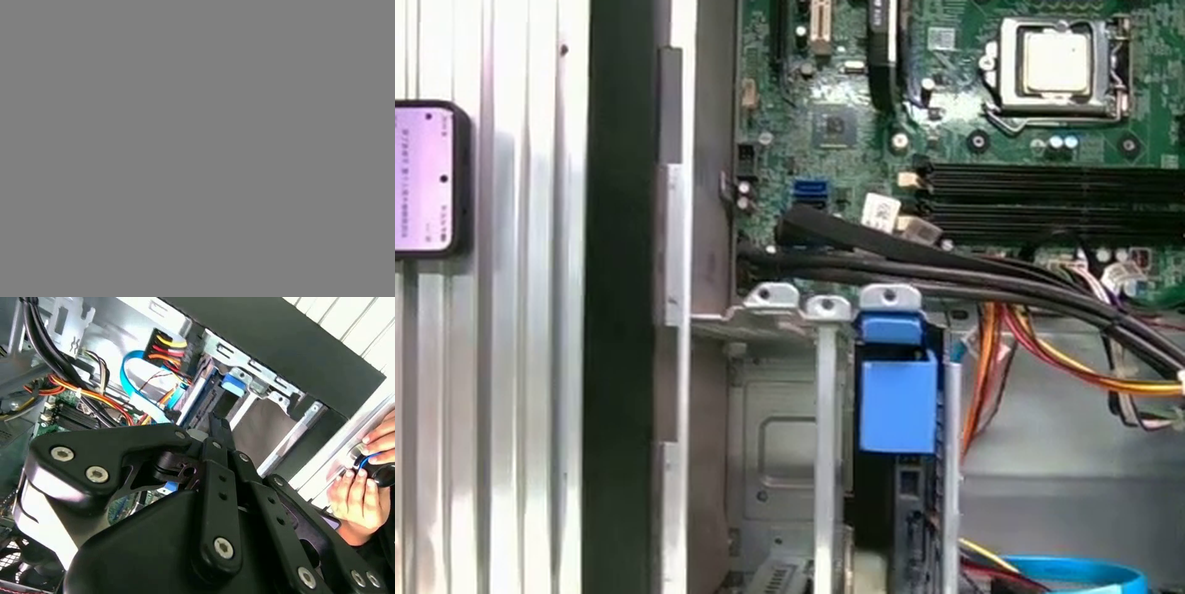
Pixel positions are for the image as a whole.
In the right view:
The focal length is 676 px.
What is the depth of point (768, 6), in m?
0.333
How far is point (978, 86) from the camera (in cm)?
33.4
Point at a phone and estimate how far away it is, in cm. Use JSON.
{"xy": [397, 176], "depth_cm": 34.0}
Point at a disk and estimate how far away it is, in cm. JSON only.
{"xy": [891, 539], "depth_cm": 19.8}
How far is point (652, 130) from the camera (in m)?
0.178
